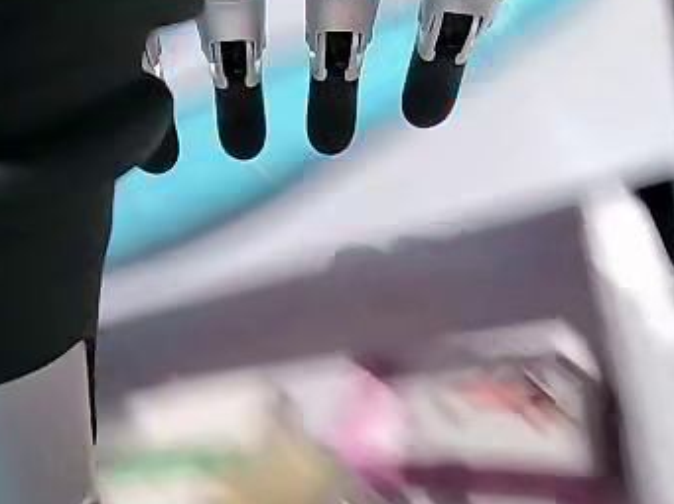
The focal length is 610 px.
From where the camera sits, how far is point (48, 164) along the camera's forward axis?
0.041m

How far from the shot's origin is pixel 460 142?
180 mm

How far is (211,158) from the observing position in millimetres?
197

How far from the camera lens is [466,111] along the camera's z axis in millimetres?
176

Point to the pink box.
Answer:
[470, 404]
